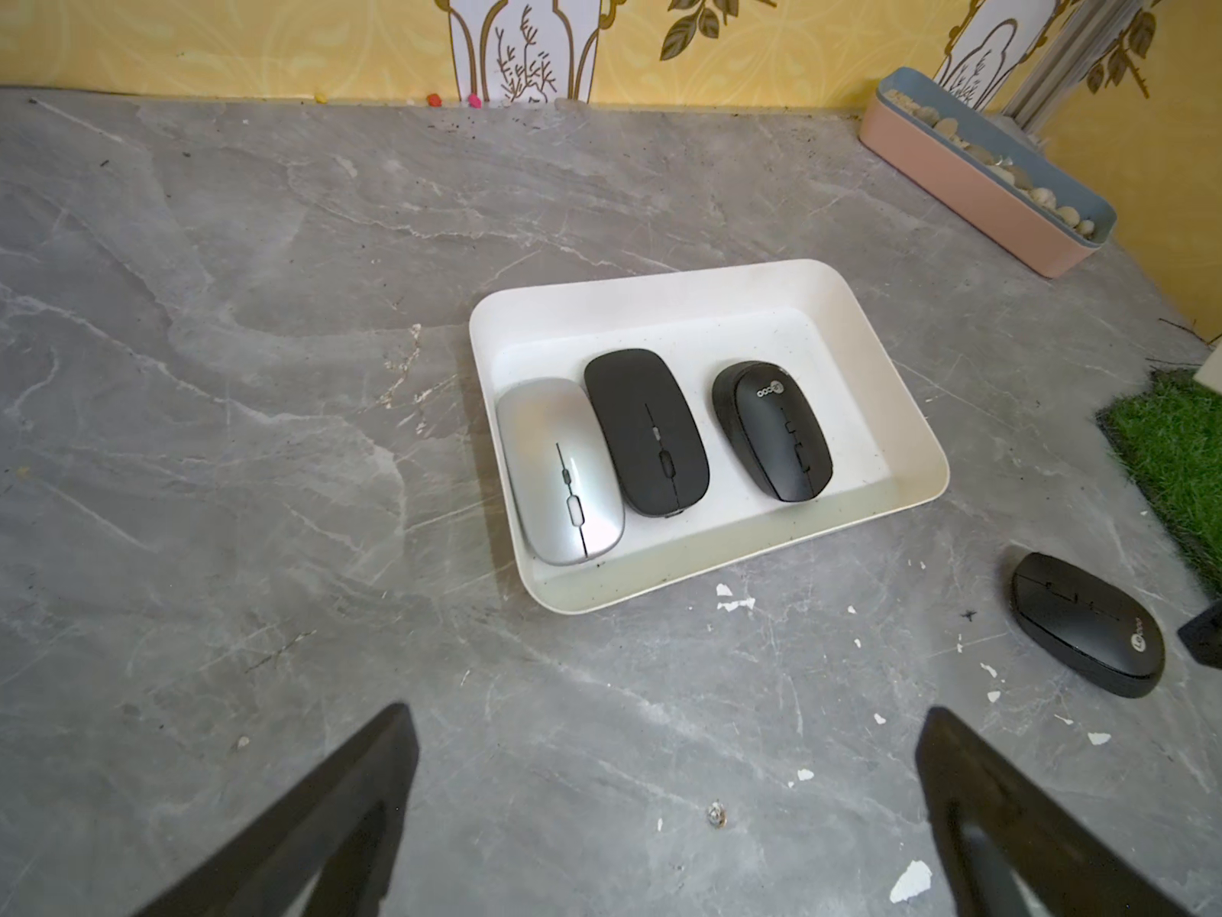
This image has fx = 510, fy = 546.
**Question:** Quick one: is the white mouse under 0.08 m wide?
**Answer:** Yes

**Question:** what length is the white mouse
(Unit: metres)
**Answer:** ~0.108 m

